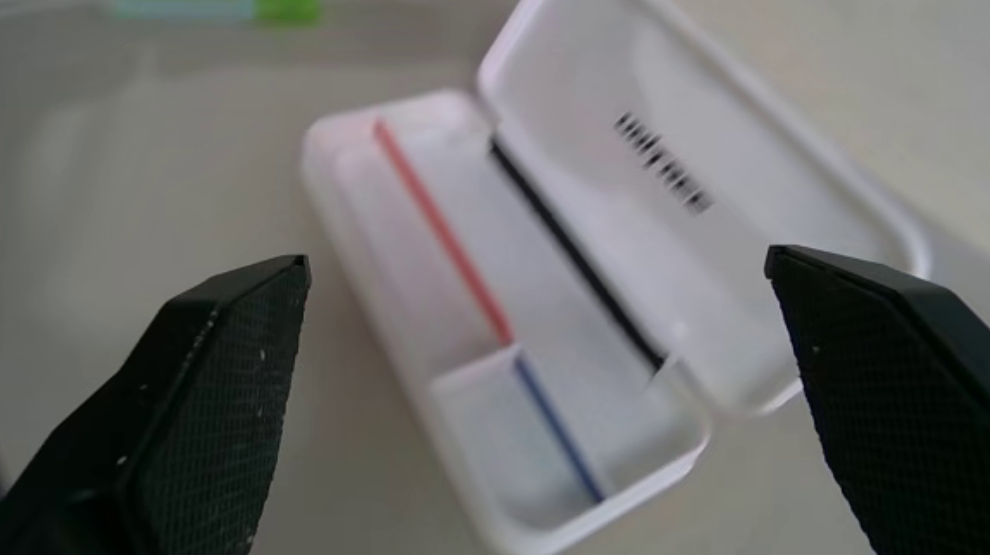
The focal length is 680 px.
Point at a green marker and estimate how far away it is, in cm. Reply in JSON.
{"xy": [273, 4], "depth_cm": 34.3}
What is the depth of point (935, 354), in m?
0.07
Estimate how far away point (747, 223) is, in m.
0.22
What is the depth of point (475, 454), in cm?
21.3
